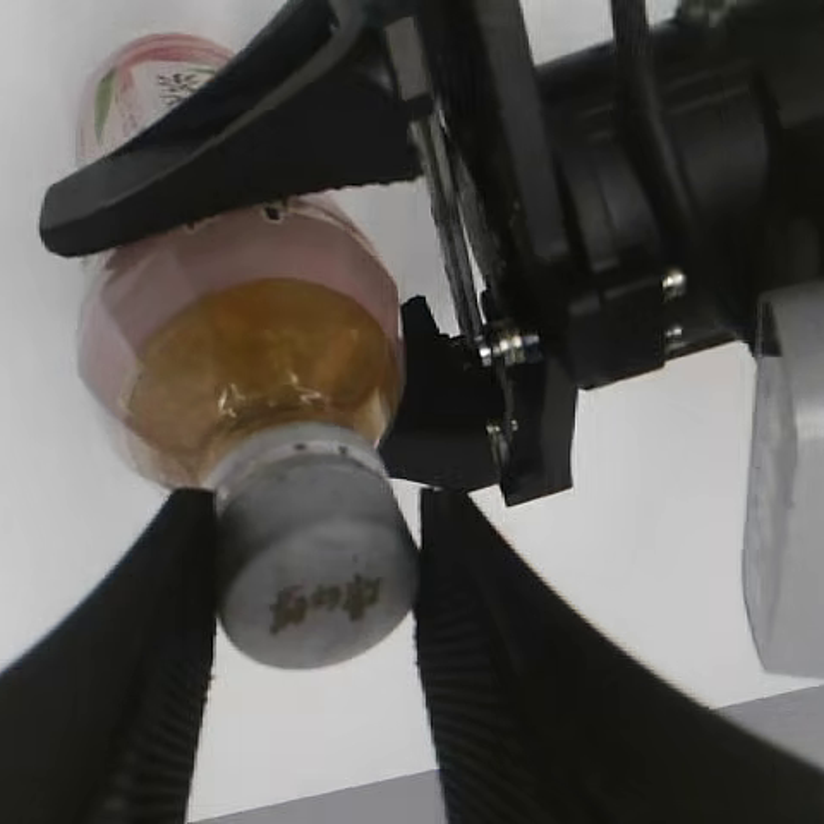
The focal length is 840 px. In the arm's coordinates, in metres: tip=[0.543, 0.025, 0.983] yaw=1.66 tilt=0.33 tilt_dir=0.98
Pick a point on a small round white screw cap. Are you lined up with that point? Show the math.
Small round white screw cap: pixel (309, 577)
Where the gripper would land: (320, 557)
Gap right in the image ≈ -0.003 m
Gap up in the image ≈ 0.007 m (measured parallel to the ground, though from here the point appears below the landing spot)
Image right, in the arm's axes = (cos(yaw), sin(yaw)) = (cos(1.66), sin(1.66)) = (-0.089, 0.996)
Image up, in the arm's axes = (-sin(yaw), cos(yaw)) = (-0.996, -0.089)
Move = gap right × image right + gap up × image up = -0.003 × (-0.089, 0.996) + 0.007 × (-0.996, -0.089) = (-0.007, -0.004) m
Goal = tip + move = (0.543, 0.025) + (-0.007, -0.004) = (0.536, 0.021) m
Length of the move = √((-0.007)² + (-0.004)²) = 0.008 m
Lined up (within 0.02 m)? 0.008 < 0.02, so yes
